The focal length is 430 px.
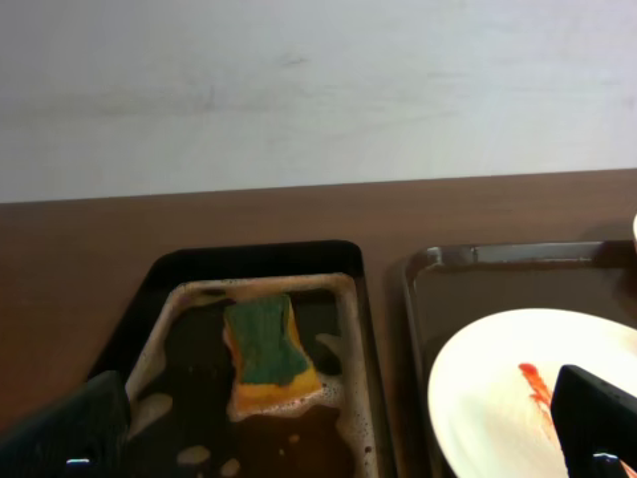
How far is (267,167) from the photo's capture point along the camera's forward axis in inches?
24.03

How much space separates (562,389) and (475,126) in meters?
0.548

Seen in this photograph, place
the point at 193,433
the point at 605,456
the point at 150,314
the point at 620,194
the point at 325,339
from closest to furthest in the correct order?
the point at 605,456, the point at 193,433, the point at 325,339, the point at 150,314, the point at 620,194

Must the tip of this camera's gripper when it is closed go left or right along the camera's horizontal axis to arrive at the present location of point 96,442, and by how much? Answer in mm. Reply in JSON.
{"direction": "left", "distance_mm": 48}

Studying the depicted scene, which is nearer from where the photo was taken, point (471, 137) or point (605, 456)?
point (605, 456)

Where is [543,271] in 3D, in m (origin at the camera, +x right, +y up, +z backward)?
(0.215, -0.031, -0.399)

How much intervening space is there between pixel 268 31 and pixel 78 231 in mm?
339

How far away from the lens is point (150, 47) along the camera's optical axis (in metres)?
0.539

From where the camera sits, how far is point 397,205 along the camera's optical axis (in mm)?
546

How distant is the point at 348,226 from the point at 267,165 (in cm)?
17.2

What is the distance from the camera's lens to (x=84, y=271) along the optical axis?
0.465 meters

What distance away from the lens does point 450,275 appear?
0.407m

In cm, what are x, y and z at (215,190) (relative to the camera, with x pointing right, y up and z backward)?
(-14.6, 6.9, -62.8)

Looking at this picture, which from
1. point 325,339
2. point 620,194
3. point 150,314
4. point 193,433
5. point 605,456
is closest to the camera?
point 605,456

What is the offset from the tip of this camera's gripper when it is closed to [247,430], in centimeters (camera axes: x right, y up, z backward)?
(-4.9, -8.8, -18.1)

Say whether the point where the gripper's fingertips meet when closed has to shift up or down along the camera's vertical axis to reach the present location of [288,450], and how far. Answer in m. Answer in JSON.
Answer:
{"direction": "down", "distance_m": 0.094}

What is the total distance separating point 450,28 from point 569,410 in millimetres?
536

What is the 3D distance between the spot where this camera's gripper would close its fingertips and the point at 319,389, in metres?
0.214

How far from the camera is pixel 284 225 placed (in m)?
0.521

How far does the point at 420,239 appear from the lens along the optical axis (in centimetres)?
46.9

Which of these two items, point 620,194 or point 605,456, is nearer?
point 605,456

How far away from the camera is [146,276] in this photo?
42.0cm

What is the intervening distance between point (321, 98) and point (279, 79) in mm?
59

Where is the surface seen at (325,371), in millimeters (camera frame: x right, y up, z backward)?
(6, -95, -312)

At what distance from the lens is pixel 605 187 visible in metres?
0.550

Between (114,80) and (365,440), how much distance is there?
20.66 inches

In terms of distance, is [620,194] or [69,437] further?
[620,194]
